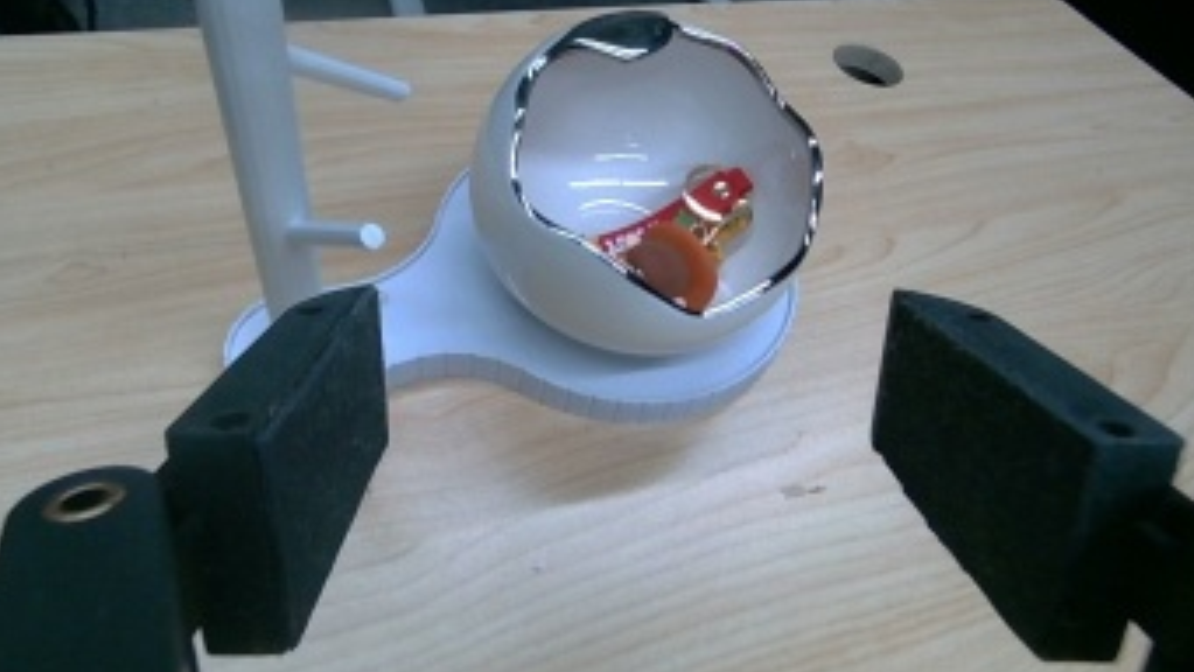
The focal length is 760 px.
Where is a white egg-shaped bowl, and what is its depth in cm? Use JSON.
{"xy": [639, 99], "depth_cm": 32.4}
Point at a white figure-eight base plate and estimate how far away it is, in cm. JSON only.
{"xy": [463, 334], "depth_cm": 30.7}
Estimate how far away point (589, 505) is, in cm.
28.3
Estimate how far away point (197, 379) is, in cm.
29.3
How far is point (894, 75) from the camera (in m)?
0.52
